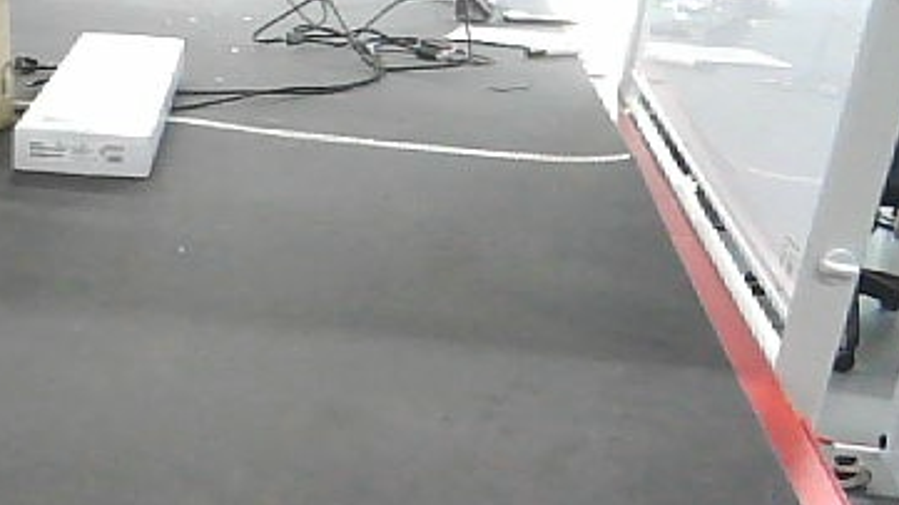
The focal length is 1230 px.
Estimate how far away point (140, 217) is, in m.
1.151
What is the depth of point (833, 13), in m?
0.940
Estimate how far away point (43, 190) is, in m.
1.202
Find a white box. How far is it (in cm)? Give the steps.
Position in the image: (98, 120)
Edge pixels: (37, 99), (168, 109)
Apparent size = sqrt((168 - 37)^2 + (109 - 99)^2) = 131 px
Physical size: about 14.3 cm
Distance = focal length * physical size / apparent size = 1230 * 14.3 / 131 = 134.3 cm
